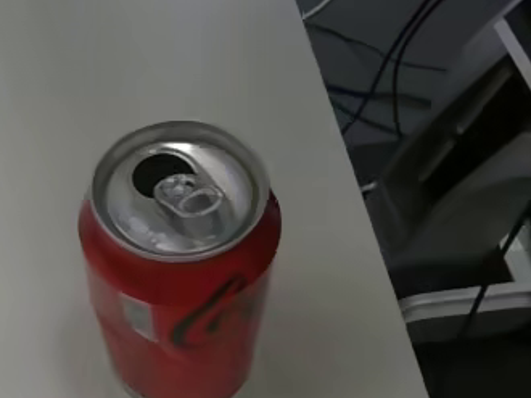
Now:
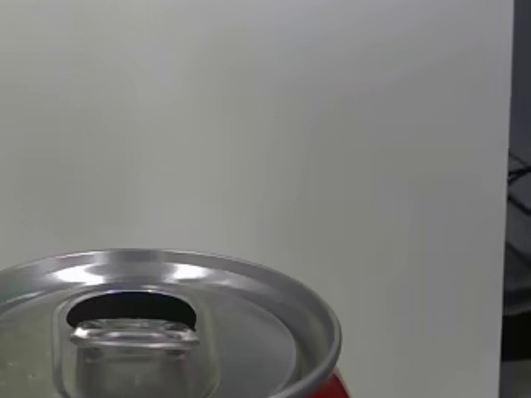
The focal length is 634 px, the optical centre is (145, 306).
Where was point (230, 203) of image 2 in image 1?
[14, 94]
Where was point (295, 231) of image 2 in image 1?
[85, 93]
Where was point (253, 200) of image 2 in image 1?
[36, 84]
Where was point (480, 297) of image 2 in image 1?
[294, 77]
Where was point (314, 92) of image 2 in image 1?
out of view
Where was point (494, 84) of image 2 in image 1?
out of view
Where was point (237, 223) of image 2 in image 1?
[25, 107]
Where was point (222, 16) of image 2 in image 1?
out of view
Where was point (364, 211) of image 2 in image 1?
[151, 53]
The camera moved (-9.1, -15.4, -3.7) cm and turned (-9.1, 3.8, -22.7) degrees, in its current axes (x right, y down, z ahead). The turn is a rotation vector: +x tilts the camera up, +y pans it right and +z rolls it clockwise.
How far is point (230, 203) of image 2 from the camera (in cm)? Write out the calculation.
In image 1: (14, 94)
Lens distortion: small
Corrected for the turn = (14, 94) rotated by (9.1, -3.8, 22.7) degrees = (81, -73)
Parallax in y = -73 - 203 = -276 px
Pixels from centre = -73 - 306 = -379 px
Depth = (focal length · move down - pixels from centre · move ahead) / parallax = (634 · (-15.4) - (-379) · (-3.7)) / (-276) = (-9763.6 - 1402.3) / (-276) = -11165.9 / (-276) = 40.5 cm
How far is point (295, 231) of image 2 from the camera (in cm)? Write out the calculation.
In image 1: (85, 93)
Lens distortion: small
Corrected for the turn = (85, 93) rotated by (9.1, -3.8, 22.7) degrees = (152, -41)
Parallax in y = -41 - 231 = -272 px
Pixels from centre = -41 - 306 = -347 px
Depth = (focal length · move down - pixels from centre · move ahead) / parallax = (634 · (-15.4) - (-347) · (-3.7)) / (-272) = (-9763.6 - 1283.9) / (-272) = -11047.5 / (-272) = 40.6 cm
